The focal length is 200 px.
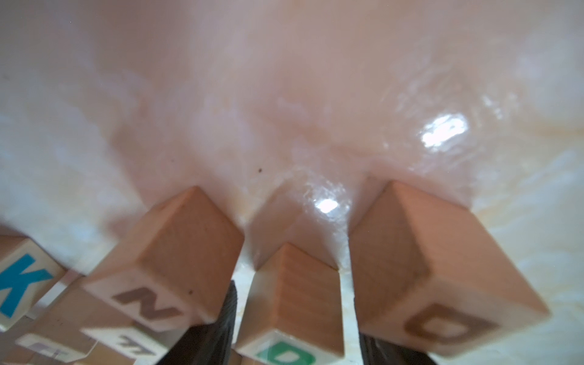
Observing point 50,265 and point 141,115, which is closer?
point 141,115

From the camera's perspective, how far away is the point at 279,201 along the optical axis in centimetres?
7.3

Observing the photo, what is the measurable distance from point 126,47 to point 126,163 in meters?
0.037

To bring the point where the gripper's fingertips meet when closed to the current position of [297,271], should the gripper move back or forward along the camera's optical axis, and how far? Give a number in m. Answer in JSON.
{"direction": "back", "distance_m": 0.017}

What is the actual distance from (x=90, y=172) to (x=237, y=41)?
75 millimetres

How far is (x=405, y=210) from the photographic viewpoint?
0.180 ft

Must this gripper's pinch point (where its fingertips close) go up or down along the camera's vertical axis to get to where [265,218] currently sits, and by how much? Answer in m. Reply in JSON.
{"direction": "up", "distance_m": 0.036}

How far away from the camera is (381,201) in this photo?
0.065m

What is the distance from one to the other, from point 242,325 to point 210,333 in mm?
16

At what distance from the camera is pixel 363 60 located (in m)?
0.048

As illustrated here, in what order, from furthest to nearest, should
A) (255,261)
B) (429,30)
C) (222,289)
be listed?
(255,261)
(222,289)
(429,30)

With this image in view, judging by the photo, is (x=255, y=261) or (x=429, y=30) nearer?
(x=429, y=30)

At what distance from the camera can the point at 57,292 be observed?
11.6cm

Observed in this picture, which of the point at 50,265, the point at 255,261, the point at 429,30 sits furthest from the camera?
the point at 50,265

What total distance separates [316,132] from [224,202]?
42mm

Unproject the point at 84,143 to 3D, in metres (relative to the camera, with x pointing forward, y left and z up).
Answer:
(0.070, 0.072, 0.011)

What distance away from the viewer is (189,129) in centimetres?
6.2

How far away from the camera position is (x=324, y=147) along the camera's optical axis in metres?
0.061

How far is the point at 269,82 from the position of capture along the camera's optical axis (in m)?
0.053

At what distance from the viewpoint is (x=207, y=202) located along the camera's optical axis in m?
0.074

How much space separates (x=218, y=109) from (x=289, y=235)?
50mm

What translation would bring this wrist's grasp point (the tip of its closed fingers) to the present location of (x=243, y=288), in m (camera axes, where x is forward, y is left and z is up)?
(0.012, 0.026, -0.004)

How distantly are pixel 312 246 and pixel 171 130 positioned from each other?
6.4 centimetres

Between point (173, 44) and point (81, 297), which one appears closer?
point (173, 44)

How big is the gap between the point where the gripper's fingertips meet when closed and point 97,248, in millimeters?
101

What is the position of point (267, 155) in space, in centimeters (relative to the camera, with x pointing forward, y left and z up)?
(6.4, 0.8, 0.6)

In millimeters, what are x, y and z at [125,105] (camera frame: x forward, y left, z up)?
(61, 50, 20)
